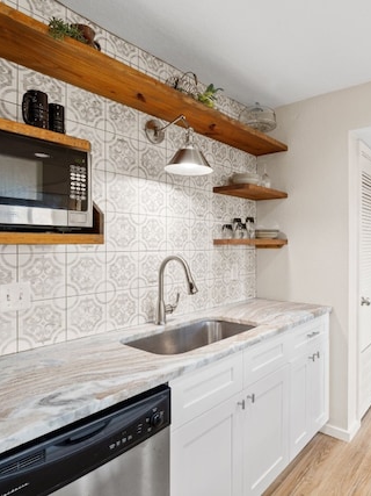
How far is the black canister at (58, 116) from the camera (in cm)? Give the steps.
Edges: (57, 103), (57, 132)
Real size ≈ 11.6 cm
Size in pixels = 132 - 103 = 29 px
Focal length ≈ 340 px
Depth = focal length * real size / size in pixels = 340 * 11.6 / 29 = 136.0 cm
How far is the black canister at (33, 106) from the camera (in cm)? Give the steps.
Edges: (35, 89), (35, 127)
Real size ≈ 14.4 cm
Size in pixels = 127 - 89 = 38 px
Depth = focal length * real size / size in pixels = 340 * 14.4 / 38 = 128.8 cm
